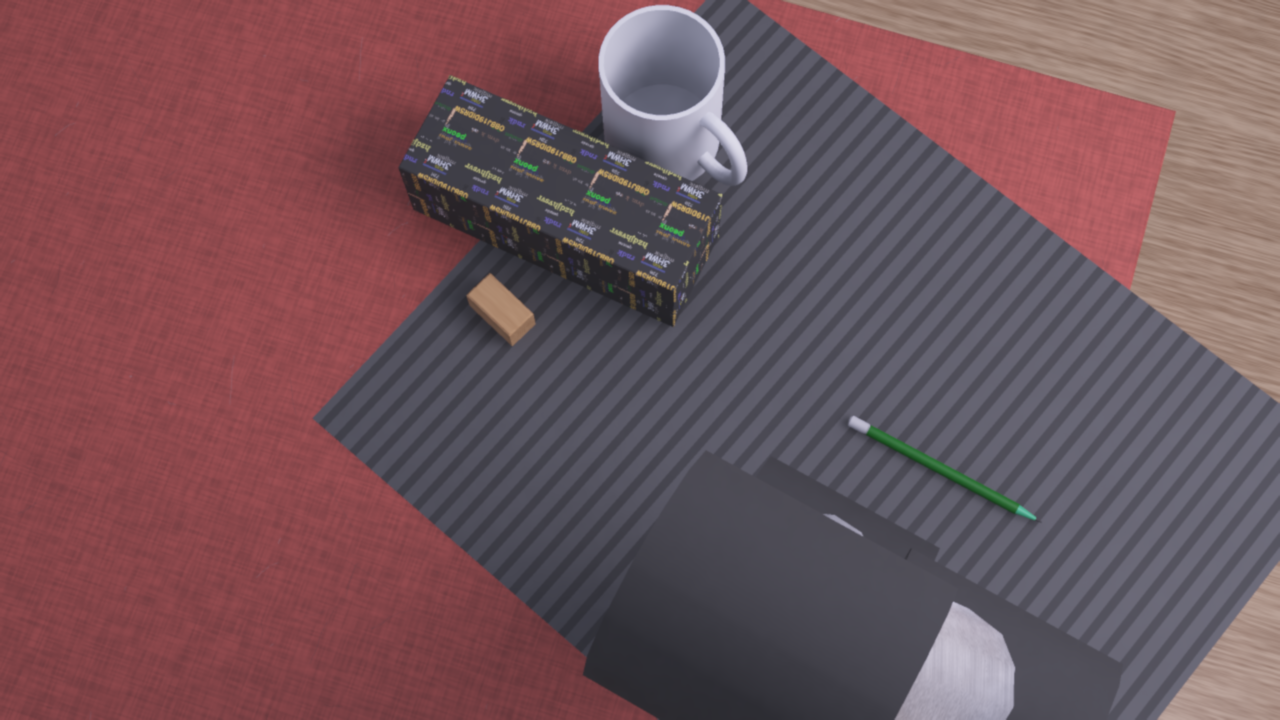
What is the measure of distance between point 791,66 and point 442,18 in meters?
0.24

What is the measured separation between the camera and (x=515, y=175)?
3.751 ft

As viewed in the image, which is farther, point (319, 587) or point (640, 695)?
point (319, 587)

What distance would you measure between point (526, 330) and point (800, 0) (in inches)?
48.42

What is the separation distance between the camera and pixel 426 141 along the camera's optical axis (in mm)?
1151

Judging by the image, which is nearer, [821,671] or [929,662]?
[821,671]

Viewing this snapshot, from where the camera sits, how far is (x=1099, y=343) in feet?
3.88

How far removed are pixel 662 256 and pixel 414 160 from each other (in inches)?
6.69

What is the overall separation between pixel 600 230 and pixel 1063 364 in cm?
31.6

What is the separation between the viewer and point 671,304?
3.763 feet

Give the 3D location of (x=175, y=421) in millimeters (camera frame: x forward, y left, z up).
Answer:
(1178, 302, -40)

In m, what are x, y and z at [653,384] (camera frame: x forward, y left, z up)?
(1.180, -0.009, -0.016)

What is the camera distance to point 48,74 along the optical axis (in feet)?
4.10

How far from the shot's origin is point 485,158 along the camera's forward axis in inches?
45.15

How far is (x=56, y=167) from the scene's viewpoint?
48.45 inches

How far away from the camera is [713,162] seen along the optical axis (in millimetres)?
1191

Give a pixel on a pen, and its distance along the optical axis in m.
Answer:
(939, 468), 1.154 m

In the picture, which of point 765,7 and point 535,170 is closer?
point 535,170

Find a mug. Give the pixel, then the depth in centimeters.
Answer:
(668, 81), 123.2 centimeters
